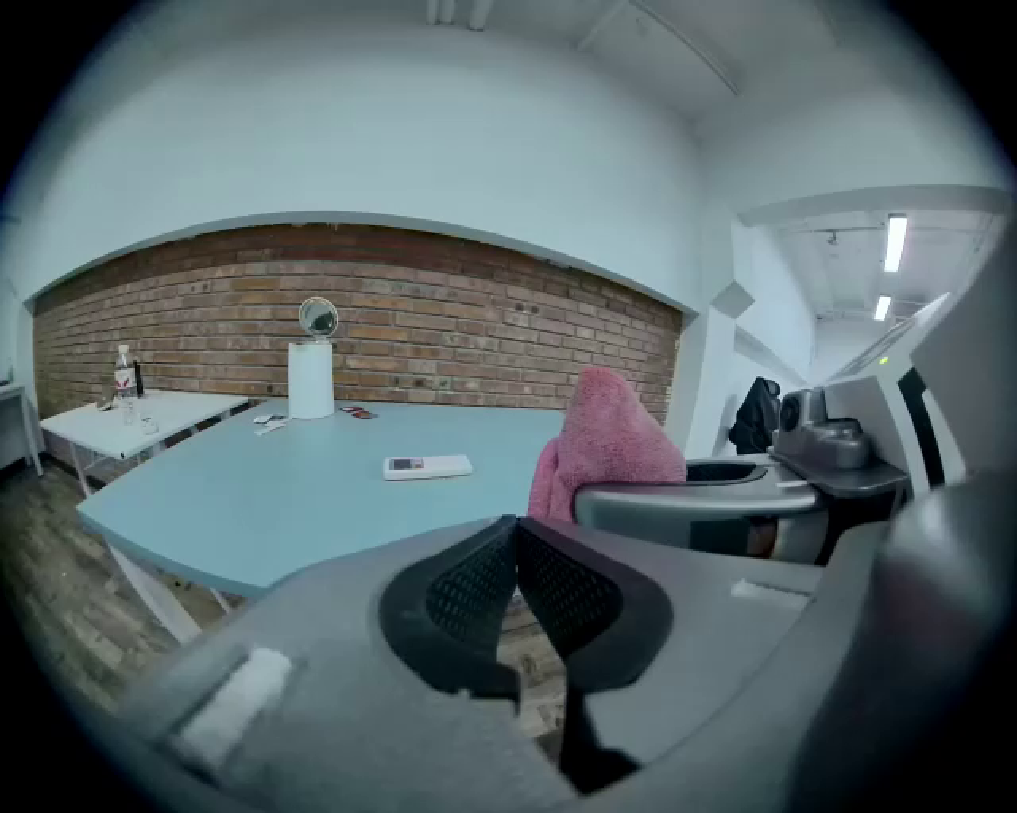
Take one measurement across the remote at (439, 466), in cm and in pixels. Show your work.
True size ≈ 15.4 cm
Edge pixels: (383, 469), (470, 465)
Size in pixels = √((470 − 383)² + (469 − 465)²) = 87 px
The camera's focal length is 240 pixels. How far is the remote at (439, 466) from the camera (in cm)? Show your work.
Distance from the camera = focal length × true size ÷ size in pixels = 240 × 15.4 ÷ 87 = 42.5 cm
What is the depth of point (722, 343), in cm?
123.9
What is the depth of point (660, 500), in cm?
7.8
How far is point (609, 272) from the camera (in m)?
0.941
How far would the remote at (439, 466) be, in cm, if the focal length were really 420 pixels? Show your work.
Distance from the camera = focal length × true size ÷ size in pixels = 420 × 15.4 ÷ 87 = 74.3 cm
